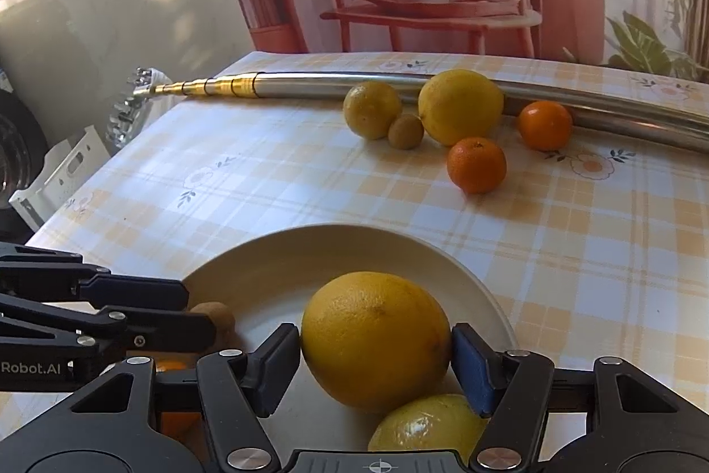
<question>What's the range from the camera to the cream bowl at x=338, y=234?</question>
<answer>Maybe 0.225 metres.</answer>
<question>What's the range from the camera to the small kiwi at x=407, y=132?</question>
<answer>Maybe 0.304 metres.</answer>
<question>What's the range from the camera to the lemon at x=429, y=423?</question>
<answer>Maybe 0.109 metres.</answer>
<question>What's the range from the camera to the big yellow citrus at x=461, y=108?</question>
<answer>Maybe 0.273 metres.</answer>
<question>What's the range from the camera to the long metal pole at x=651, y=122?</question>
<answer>Maybe 0.251 metres.</answer>
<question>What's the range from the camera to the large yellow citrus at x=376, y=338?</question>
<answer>Maybe 0.119 metres.</answer>
